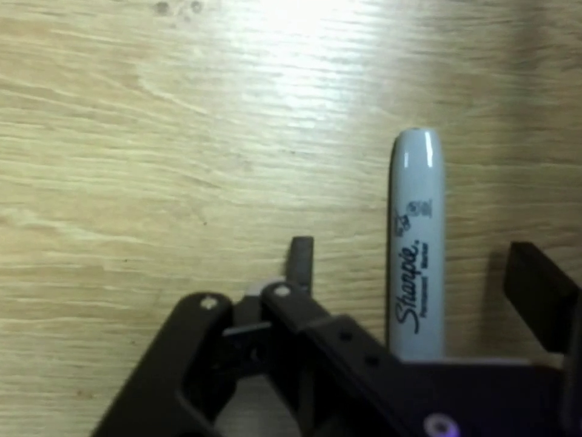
[INFO] pixel <239, 238> z distance from camera: 169 millimetres.
[INFO] can see the marker: 1.
